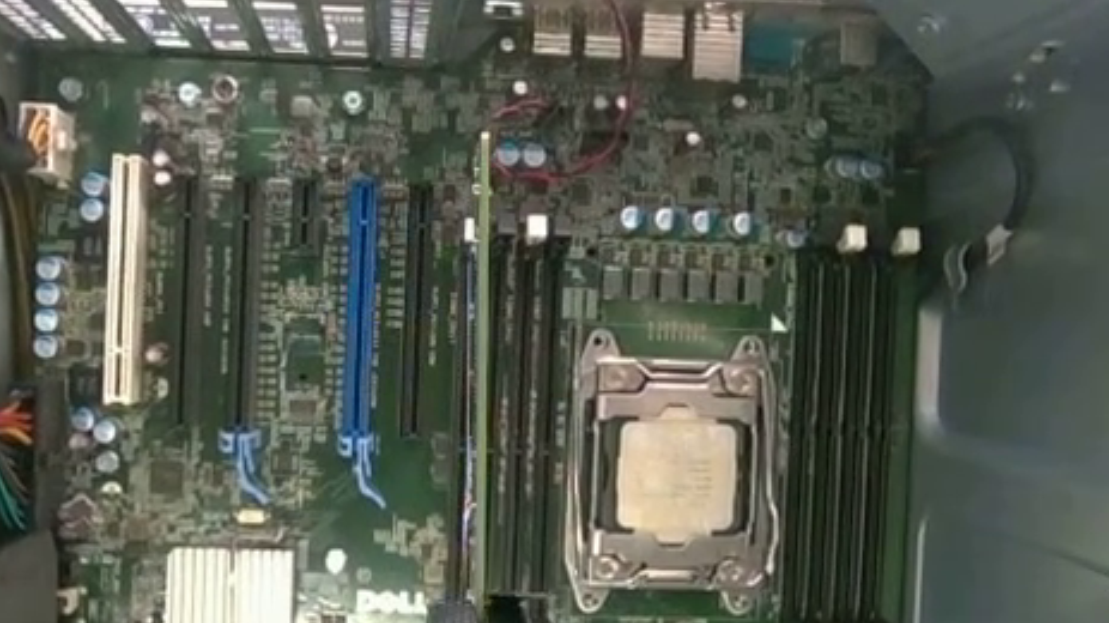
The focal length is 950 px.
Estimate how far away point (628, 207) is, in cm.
34.4
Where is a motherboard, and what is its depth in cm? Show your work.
Position in the image: (504, 322)
Edges: (71, 402), (909, 389)
Size in pixels = √((909 - 71)² + (402 - 389)²) = 838 px
Actual size ≈ 30.6 cm
Distance from the camera = focal length × actual size / size in pixels = 950 × 30.6 / 838 = 34.7 cm
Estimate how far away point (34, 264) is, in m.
0.333
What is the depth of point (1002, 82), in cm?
29.7
